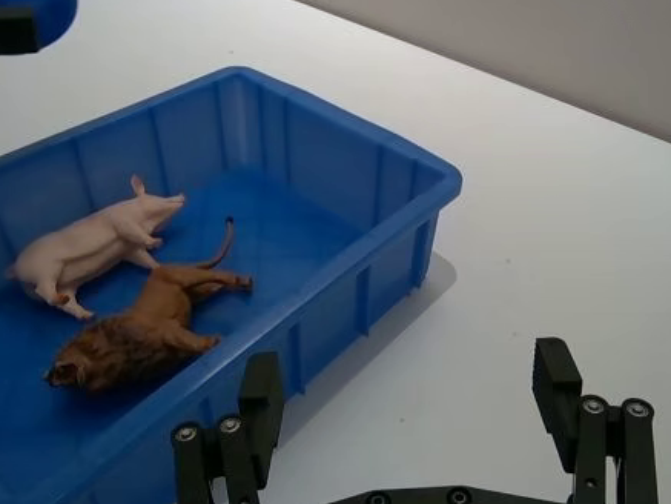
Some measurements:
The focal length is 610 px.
Next, the distance between the pig at column 94, row 245 and the surface at column 160, row 305.
(A) 4.2cm (B) 2.9cm (C) 2.1cm (D) 5.9cm
=> D
how about the surface at column 132, row 140, is it farther than 10cm from the camera
(A) Yes (B) No
=> A
camera to the pig at column 94, row 245 distance pls
(A) 58.7cm (B) 32.3cm
=> B
How far do you reckon the surface at column 220, row 34 is from the surface at column 275, row 45?
(A) 12.0cm (B) 5.7cm (C) 2.7cm
=> B
